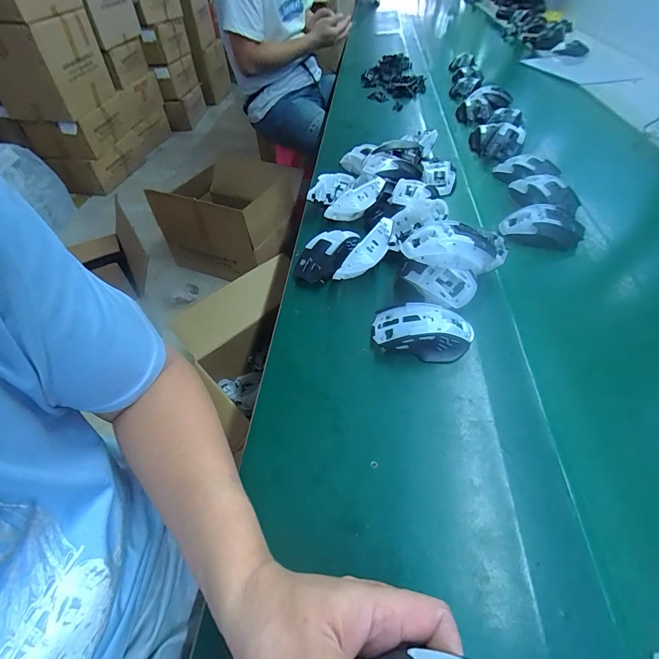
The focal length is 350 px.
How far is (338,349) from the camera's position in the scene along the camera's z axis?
43.5cm

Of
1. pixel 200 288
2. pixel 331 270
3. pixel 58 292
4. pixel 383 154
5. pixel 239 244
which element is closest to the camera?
pixel 58 292

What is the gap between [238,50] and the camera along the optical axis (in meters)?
1.285

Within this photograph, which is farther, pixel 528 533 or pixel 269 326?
pixel 269 326

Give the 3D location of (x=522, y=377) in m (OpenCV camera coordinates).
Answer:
(0.210, 0.052, 0.384)

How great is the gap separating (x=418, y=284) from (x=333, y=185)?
32.6cm

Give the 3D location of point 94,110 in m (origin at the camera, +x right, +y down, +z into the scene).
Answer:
(-1.411, -1.316, 2.132)

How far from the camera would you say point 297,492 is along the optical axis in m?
0.331

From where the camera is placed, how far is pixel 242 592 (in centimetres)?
20.9

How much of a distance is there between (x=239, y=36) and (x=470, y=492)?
1.576 meters

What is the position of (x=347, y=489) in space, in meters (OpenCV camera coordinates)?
(0.017, 0.146, 0.324)

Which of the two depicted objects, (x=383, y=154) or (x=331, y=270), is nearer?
(x=331, y=270)

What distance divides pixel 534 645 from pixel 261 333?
1031 millimetres

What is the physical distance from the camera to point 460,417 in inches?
14.19

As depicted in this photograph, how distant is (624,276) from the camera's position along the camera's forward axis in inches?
35.33

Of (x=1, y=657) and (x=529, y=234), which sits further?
(x=529, y=234)

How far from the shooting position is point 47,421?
0.890 feet

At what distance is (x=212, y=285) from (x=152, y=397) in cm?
133.1

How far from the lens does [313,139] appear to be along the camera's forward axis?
1.356 m

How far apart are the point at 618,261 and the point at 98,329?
112.8 cm

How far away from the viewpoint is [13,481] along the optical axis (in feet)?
0.706

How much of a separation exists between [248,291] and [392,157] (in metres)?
0.731

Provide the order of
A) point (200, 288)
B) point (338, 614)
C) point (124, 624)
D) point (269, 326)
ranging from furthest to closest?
point (200, 288) → point (269, 326) → point (124, 624) → point (338, 614)
